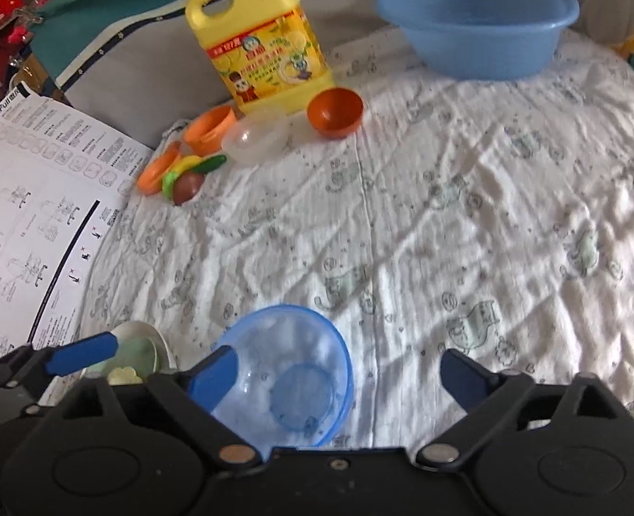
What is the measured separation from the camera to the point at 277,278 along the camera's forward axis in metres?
0.30

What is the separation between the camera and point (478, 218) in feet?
0.84

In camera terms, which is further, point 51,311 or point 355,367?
point 51,311

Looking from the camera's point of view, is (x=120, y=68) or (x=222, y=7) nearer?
(x=222, y=7)

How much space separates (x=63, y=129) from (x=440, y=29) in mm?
785

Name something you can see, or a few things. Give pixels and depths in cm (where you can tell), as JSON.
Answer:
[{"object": "stacked plates", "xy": [138, 348], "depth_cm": 31.4}, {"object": "clear blue bowl", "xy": [287, 376]}]

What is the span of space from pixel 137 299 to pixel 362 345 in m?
0.29

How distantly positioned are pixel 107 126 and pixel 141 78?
0.563 feet

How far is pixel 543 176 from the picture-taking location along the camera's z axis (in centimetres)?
25.0

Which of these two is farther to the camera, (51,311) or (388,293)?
(51,311)

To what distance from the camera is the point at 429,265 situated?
0.25 meters

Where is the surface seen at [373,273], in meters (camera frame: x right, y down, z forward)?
(0.044, 0.012, 0.269)

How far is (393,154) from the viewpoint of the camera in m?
0.34

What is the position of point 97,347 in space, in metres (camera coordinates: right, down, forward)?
(-0.155, 0.061, 0.201)

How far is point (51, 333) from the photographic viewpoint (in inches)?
17.00

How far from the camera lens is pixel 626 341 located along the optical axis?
0.15 m

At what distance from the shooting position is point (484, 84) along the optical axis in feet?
1.15

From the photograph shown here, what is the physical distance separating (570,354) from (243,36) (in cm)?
49.1
